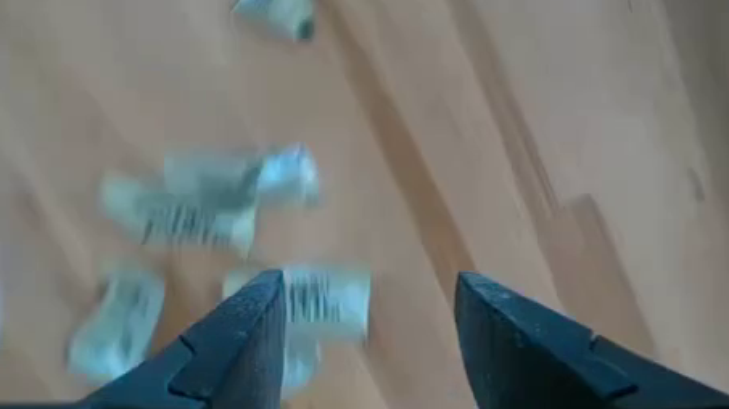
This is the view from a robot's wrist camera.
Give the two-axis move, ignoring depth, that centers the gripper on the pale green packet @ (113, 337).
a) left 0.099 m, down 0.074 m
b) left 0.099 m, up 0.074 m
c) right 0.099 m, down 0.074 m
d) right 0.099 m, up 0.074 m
a
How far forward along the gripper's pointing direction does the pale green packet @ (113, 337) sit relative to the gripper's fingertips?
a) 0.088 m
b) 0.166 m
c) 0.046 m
a
